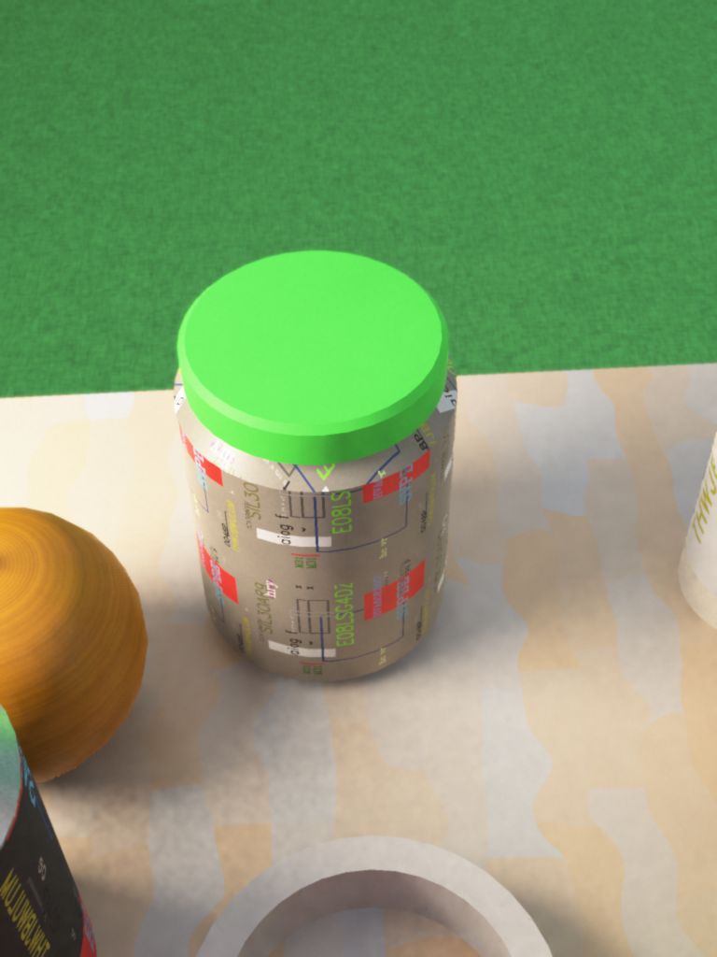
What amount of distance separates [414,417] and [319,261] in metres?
0.061

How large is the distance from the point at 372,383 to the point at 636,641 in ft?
0.474

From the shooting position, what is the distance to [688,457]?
47.7cm

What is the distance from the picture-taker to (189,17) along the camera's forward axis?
244.2 centimetres

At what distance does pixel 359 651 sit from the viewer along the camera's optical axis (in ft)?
1.307

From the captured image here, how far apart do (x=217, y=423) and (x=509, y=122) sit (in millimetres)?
1973

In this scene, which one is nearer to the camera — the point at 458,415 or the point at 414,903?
the point at 414,903

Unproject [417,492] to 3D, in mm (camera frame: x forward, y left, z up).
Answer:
(358, -16, -4)

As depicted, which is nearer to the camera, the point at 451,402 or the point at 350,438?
the point at 350,438

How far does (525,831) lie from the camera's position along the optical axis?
380 millimetres

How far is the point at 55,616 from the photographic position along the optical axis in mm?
348

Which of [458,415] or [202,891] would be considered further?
[458,415]

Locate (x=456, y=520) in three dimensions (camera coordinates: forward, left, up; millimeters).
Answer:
(458, -35, -15)

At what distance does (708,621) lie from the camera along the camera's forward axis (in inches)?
16.83

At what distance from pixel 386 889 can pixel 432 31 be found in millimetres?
2253

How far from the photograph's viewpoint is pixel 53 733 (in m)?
0.350

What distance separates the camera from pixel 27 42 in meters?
2.387

